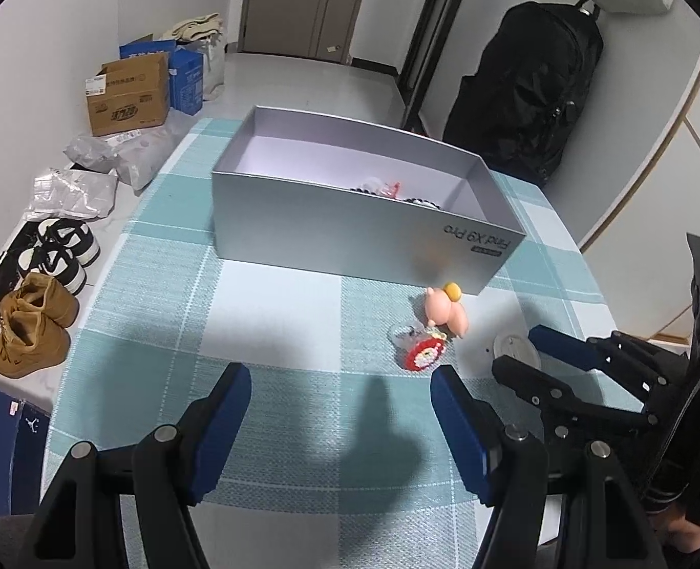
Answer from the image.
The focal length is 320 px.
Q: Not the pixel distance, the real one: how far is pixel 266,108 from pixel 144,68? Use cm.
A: Approx. 84.8cm
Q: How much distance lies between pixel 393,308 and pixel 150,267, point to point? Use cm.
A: Approx. 15.1cm
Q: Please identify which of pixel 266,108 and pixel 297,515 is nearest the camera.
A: Pixel 297,515
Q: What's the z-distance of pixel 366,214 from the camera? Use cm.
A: Approx. 15.7cm
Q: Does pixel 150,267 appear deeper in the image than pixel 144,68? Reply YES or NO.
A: NO
